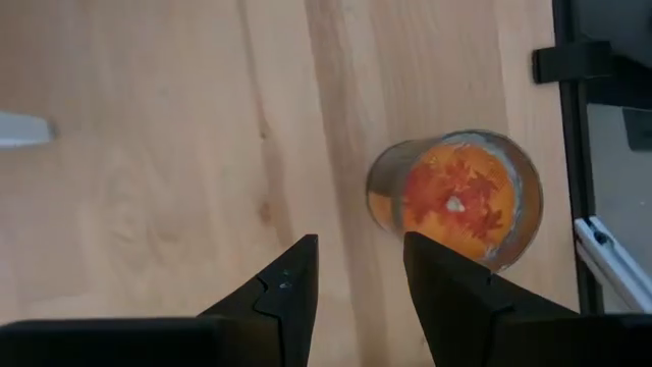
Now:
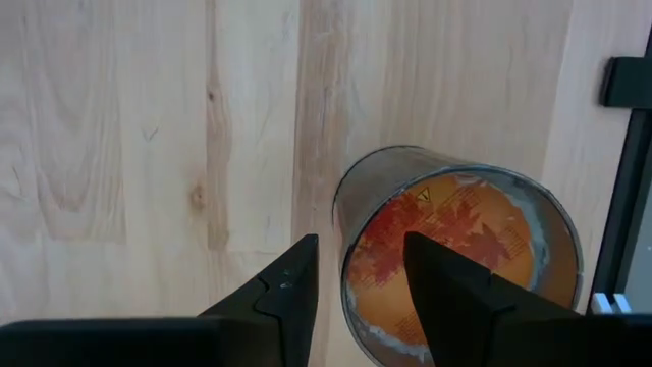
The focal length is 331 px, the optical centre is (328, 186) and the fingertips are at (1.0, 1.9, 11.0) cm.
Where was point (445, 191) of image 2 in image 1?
[445, 154]
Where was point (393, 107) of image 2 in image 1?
[393, 115]
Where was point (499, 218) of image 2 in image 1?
[484, 164]
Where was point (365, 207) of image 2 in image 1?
[394, 184]
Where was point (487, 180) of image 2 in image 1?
[469, 142]
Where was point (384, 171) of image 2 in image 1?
[400, 159]
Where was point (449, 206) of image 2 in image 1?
[451, 163]
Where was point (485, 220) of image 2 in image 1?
[475, 168]
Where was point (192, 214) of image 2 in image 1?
[263, 225]
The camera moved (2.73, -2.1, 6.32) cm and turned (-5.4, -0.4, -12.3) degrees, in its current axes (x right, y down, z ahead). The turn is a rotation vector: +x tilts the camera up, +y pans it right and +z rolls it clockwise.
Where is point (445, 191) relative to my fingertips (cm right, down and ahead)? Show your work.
Match in image 1: (445, 154)
Lens distortion: small
Without the rotation = (445, 154) rotated by (5.4, 0.4, 12.3) degrees = (456, 149)
Disparity in y = 149 - 191 = -42 px
Pixels from centre = 149 - 186 = -37 px
Depth = (focal length * move down - pixels from centre * move ahead) / disparity = (331 * (-2.1) - (-37) * 6.32) / (-42) = (-695.1 - (-233.84)) / (-42) = -461.26 / (-42) = 11.0 cm
Right of the camera = (x - centre x) * depth / focal length = (445 - 328) * 11.0 / 331 = 3.9 cm
Down from the camera = (y - centre y) * depth / focal length = (191 - 186) * 11.0 / 331 = 0.2 cm
From the fingertips = (right, down, depth) - fingertips = (3.9, 0.2, 11.0) - (1.0, 1.9, 11.0) = (2.9, -1.7, 0.0) cm
Between the fingers? maybe
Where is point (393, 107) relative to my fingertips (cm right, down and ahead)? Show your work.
Match in image 1: (393, 115)
Lens distortion: small
Without the rotation = (393, 115) rotated by (5.4, 0.4, 12.3) degrees = (414, 98)
Disparity in x = 414 - 393 = 21 px
Pixels from centre = 414 - 328 = 86 px
Depth = (focal length * move right - pixels from centre * move ahead) / disparity = (331 * 2.73 - 86 * 6.32) / 21 = (903.63 - 543.52) / 21 = 360.11 / 21 = 17.1 cm
Right of the camera = (x - centre x) * depth / focal length = (393 - 328) * 17.1 / 331 = 3.4 cm
Down from the camera = (y - centre y) * depth / focal length = (107 - 186) * 17.1 / 331 = -4.1 cm
From the fingertips = (right, down, depth) - fingertips = (3.4, -4.1, 17.1) - (1.0, 1.9, 11.0) = (2.4, -6.0, 6.1) cm
Between the fingers? no
